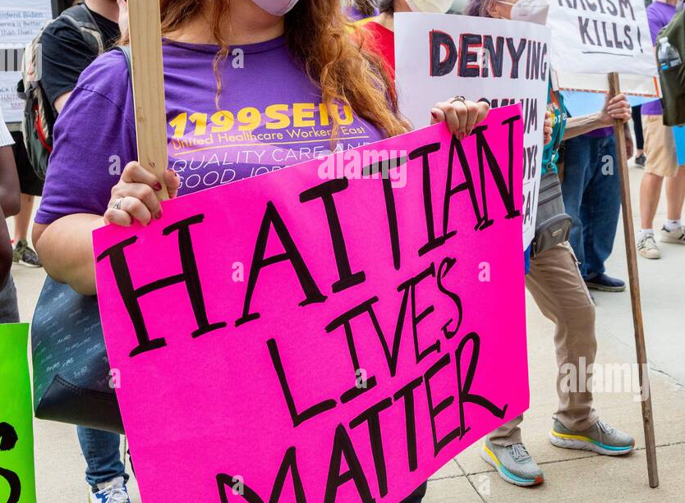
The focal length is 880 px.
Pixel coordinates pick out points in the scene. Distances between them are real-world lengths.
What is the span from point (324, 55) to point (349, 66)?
0.22 feet

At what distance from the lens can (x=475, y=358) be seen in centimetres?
215

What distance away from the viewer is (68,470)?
3795 mm

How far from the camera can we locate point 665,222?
7.14 meters

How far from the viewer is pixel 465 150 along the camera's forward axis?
6.99ft

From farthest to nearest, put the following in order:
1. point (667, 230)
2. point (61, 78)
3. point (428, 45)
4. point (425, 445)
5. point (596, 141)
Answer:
point (667, 230)
point (596, 141)
point (61, 78)
point (428, 45)
point (425, 445)

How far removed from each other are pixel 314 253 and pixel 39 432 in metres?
2.88

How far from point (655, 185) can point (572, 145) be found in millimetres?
1551

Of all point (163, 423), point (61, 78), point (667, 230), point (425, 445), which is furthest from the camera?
point (667, 230)

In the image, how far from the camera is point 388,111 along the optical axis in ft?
7.11

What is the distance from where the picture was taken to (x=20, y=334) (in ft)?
5.90

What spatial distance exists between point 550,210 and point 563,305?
0.40 m

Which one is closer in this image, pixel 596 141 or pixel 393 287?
pixel 393 287

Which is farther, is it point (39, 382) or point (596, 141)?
point (596, 141)

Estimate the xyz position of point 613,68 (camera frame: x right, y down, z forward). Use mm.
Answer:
(1158, -781, 3690)

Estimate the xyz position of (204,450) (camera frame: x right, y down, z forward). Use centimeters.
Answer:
(-26, 37, 168)

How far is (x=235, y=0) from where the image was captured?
6.40ft

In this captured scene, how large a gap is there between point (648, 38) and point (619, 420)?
174 centimetres

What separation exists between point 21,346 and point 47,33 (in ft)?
6.53

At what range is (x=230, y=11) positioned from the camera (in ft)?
6.39

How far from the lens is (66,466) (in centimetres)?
383

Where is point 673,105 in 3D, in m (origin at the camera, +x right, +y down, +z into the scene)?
(1.70, -0.75, 4.46)

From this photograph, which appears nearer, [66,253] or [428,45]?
[66,253]
